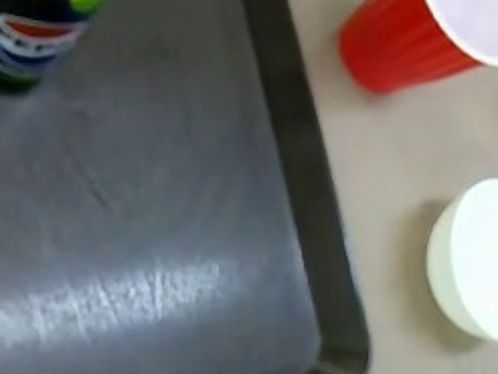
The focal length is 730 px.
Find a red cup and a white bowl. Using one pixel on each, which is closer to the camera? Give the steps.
Red cup: pixel (450, 13), depth ~ 45.2 cm
White bowl: pixel (494, 263), depth ~ 51.4 cm
Depths: 45.2 < 51.4
Closer: red cup
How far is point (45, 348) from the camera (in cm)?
36.1
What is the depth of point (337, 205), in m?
0.45
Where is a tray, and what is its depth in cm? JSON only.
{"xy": [94, 259], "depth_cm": 38.4}
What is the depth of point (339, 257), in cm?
44.8
